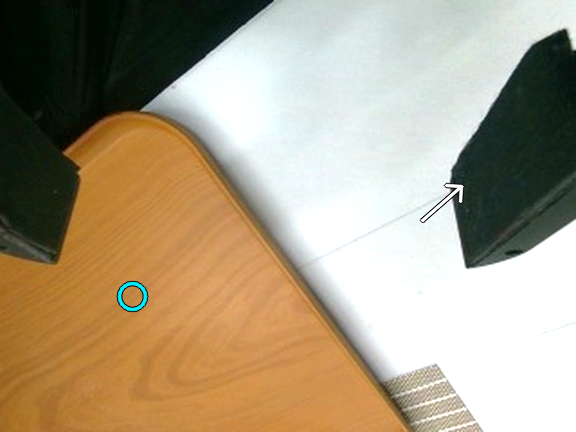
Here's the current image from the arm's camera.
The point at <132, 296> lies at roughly 225 mm from the camera.
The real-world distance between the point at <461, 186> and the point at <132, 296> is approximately 196 mm.
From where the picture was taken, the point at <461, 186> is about 87 mm away.
